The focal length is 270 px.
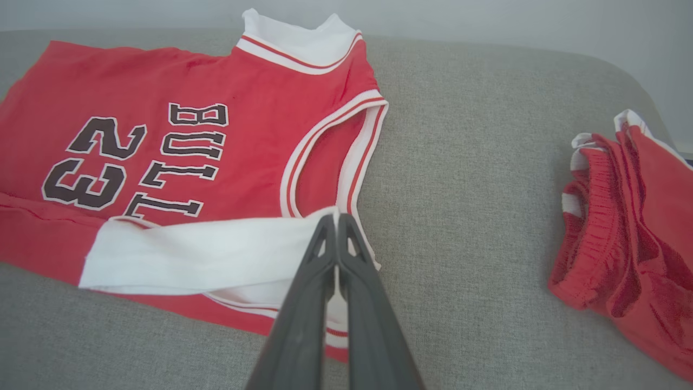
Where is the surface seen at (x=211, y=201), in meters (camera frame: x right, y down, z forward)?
(-0.105, -0.011, 0.207)

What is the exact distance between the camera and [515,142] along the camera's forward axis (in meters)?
0.233

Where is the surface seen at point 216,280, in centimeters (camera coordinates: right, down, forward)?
(-7.5, 3.7, 15.2)

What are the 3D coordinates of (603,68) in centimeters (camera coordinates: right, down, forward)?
(30.7, -17.5, 30.1)

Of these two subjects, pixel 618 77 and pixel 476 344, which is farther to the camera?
pixel 618 77

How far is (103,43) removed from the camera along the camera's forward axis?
1.023ft

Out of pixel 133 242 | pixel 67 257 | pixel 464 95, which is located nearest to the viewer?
pixel 133 242

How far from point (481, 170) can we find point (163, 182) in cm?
26.2

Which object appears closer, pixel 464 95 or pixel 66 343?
pixel 66 343

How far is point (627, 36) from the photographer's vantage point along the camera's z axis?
1.228 feet

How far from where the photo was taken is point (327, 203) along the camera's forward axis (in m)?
0.204

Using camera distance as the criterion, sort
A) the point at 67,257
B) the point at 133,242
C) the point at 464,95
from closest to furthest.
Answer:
the point at 133,242 → the point at 67,257 → the point at 464,95

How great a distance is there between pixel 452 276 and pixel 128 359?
0.229 meters

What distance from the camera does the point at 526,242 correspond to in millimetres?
195

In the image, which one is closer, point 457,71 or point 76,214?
point 76,214

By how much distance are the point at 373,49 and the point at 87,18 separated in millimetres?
573

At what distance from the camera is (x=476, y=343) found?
0.562ft

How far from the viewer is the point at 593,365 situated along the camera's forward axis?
0.165 metres

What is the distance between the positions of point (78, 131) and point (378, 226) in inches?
11.66

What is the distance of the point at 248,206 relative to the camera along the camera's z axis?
204 millimetres

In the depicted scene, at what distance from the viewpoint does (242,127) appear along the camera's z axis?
0.779 ft

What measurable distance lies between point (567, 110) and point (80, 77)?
50.4 cm

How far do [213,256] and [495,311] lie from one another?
185 millimetres
